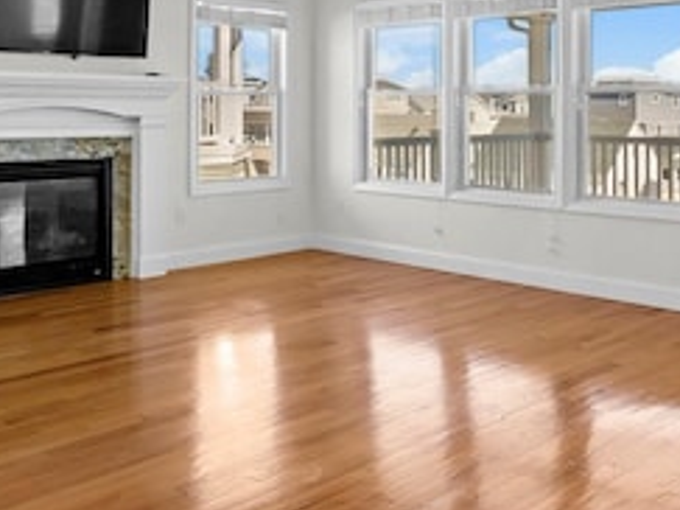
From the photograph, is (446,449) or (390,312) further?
(390,312)

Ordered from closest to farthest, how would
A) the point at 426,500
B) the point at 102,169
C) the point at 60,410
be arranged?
the point at 426,500
the point at 60,410
the point at 102,169

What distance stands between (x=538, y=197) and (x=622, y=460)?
11.1 feet

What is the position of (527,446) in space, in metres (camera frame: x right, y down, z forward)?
(0.70, 0.70, 3.30)

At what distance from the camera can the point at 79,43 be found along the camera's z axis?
6.13 metres

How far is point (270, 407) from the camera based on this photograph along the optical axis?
3.78 meters

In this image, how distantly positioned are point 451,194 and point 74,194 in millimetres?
2830

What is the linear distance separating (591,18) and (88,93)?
11.7 feet

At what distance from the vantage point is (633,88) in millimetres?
5719

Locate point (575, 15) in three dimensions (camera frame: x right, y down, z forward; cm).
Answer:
(166, -169, 590)

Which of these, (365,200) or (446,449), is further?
(365,200)

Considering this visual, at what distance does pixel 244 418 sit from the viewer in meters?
3.64

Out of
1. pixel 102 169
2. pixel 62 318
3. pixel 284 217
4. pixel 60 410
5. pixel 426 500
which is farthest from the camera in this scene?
pixel 284 217

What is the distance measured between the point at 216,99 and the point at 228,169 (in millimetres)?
595

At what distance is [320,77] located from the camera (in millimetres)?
7719

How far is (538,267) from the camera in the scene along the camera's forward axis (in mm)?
6279

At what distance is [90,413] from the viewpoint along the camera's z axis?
12.2ft

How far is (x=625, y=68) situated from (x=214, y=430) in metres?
3.85

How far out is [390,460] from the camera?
10.5 ft

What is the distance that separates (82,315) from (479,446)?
301 cm

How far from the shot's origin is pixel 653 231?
559 centimetres

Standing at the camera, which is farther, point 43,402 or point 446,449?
point 43,402

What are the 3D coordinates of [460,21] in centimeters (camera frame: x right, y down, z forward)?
(96, -186, 669)
